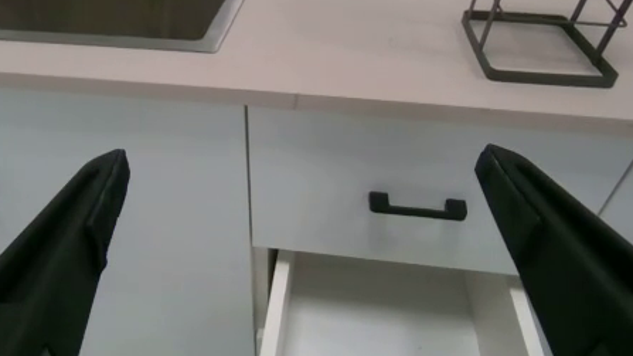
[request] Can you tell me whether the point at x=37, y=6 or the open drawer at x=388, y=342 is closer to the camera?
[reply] the open drawer at x=388, y=342
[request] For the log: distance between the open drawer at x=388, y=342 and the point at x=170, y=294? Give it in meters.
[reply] approximately 0.328 meters
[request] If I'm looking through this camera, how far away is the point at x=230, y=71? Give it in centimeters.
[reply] approximately 44.7 centimeters
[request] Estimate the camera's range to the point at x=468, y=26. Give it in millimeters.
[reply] approximately 543 millimeters
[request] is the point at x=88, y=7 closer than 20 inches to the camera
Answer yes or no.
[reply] no
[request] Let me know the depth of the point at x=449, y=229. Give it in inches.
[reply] approximately 21.4 inches
